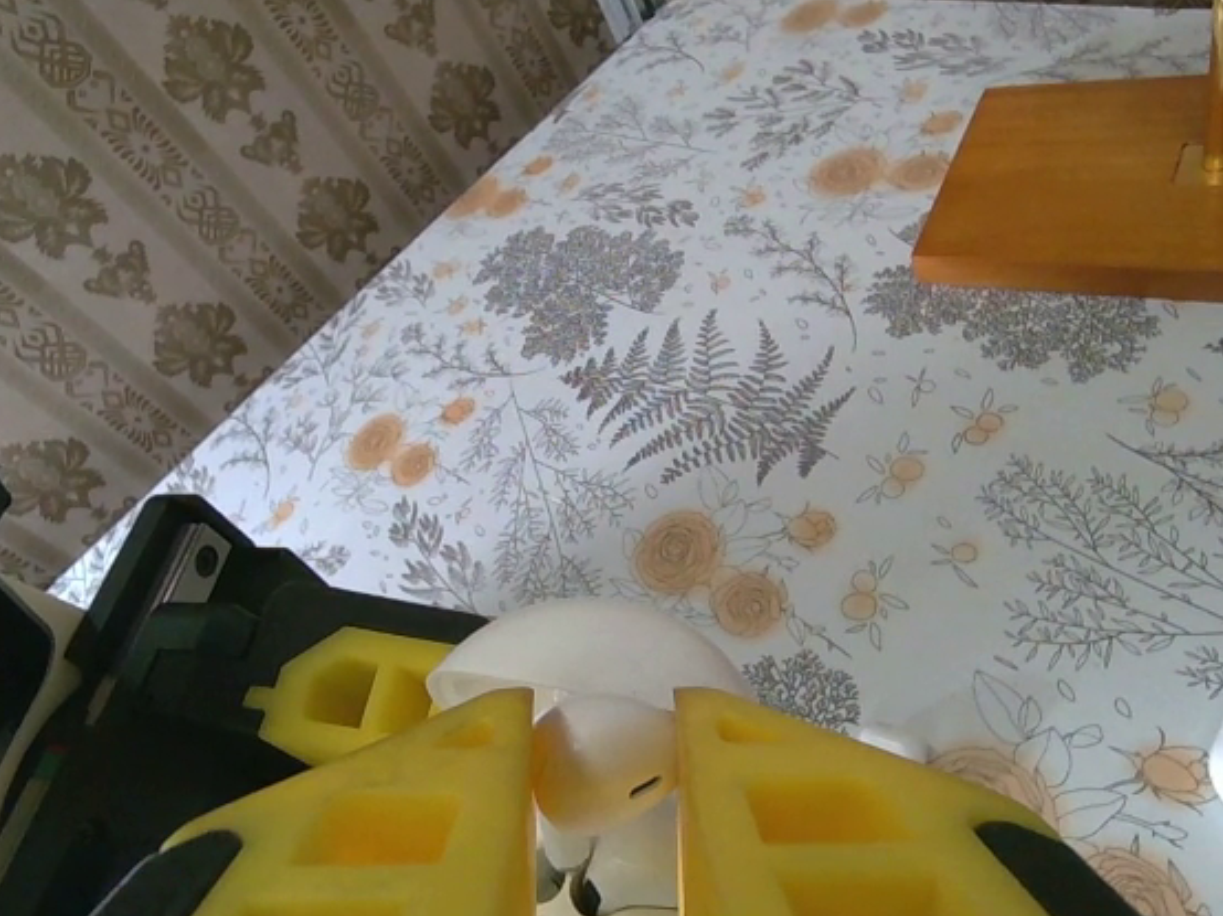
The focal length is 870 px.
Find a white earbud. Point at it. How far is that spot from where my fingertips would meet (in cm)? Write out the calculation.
Where the fingertips would meet: at (604, 733), depth ≈ 9.3 cm
White earbud: at (603, 749), depth ≈ 8.8 cm
Ahead = object depth − fingertip depth = 8.8 − 9.3 = -0.5 cm
Right of the fingertips ≈ 0.0 cm
Down from the fingertips ≈ 0.0 cm
Straight-line distance = √(ahead² + right² + down²) = √((-0.5)² + 0.0² + 0.0²) = 0.5 cm
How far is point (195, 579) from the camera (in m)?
0.161
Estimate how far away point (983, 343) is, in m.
0.364
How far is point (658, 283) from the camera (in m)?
0.482
